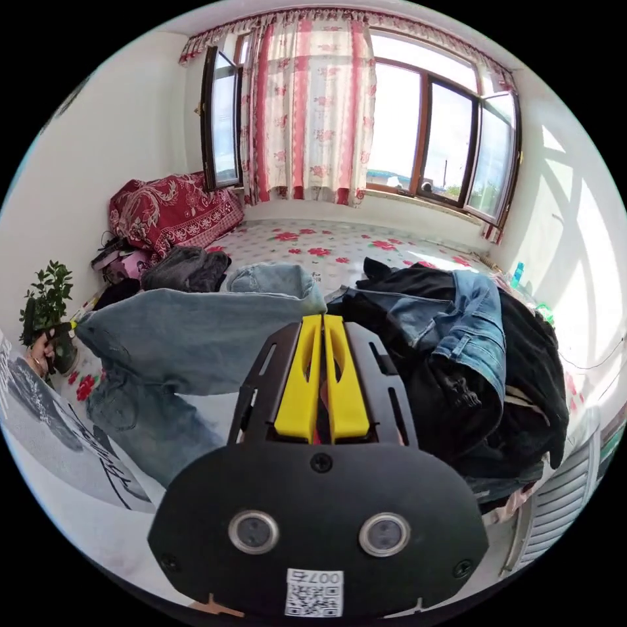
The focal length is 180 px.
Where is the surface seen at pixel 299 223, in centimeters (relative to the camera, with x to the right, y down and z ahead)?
(-14.0, -87.9, 169.5)

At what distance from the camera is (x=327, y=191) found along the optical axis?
1.465 metres

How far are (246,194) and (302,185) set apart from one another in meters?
0.542

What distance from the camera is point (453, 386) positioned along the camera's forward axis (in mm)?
224

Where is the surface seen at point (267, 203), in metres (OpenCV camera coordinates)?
(-0.447, -1.077, 1.603)

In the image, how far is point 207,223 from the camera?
130.0 cm

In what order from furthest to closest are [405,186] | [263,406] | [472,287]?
[405,186] → [472,287] → [263,406]

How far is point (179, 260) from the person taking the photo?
2.278ft

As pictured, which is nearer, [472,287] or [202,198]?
[472,287]

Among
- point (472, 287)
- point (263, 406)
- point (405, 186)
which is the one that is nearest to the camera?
point (263, 406)

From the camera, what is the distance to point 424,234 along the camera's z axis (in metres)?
1.581

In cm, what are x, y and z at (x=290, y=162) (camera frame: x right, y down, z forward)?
(-20.7, -132.0, 130.0)

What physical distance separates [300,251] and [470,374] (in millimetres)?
1160

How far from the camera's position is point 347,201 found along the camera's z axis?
150.5 centimetres

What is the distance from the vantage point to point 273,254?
116.6cm

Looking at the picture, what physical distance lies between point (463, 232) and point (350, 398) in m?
2.263

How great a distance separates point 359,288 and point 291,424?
31.97 inches

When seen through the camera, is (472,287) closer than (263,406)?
No

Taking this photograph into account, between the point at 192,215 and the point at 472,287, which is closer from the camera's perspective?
the point at 472,287

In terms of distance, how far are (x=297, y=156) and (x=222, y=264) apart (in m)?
1.226

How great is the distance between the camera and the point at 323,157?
126.7 centimetres

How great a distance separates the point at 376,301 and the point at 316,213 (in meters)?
1.356

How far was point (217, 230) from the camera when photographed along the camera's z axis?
1.420 metres
